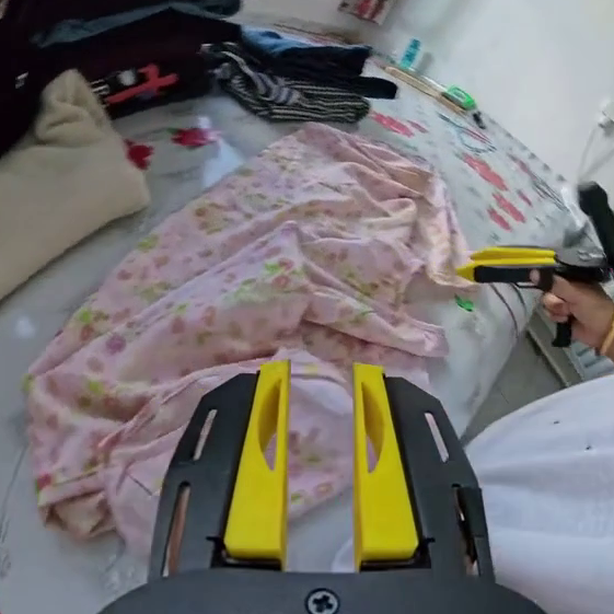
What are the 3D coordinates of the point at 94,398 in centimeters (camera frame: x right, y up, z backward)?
(-17.5, -6.6, -21.0)

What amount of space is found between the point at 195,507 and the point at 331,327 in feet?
0.83

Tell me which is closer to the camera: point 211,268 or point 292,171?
point 211,268

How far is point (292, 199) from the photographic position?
409 mm

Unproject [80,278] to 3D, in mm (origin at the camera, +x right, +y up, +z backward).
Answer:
(-232, 39, -272)

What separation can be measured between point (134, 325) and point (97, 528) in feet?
0.56

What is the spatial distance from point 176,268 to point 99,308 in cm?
8.8

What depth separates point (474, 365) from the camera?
369mm

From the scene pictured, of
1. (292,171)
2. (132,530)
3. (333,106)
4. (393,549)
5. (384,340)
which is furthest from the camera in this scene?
(333,106)

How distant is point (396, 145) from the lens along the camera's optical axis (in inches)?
27.12

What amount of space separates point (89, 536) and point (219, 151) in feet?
1.66

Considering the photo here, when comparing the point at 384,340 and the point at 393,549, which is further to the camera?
the point at 384,340

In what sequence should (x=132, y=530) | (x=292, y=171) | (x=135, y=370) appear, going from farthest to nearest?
(x=292, y=171) > (x=135, y=370) > (x=132, y=530)

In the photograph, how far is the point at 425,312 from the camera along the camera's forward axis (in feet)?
1.25

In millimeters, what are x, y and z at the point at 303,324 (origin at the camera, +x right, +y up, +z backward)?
(-3, -17, -304)

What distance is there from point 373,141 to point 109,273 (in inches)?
23.81

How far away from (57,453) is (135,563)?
10.3 centimetres

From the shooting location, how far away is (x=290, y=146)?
0.51m

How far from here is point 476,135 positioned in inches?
45.67

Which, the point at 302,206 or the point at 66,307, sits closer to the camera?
the point at 66,307

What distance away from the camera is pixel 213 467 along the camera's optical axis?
0.07 m

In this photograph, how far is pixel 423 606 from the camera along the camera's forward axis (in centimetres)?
3.4

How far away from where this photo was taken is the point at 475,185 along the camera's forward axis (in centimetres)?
73.9
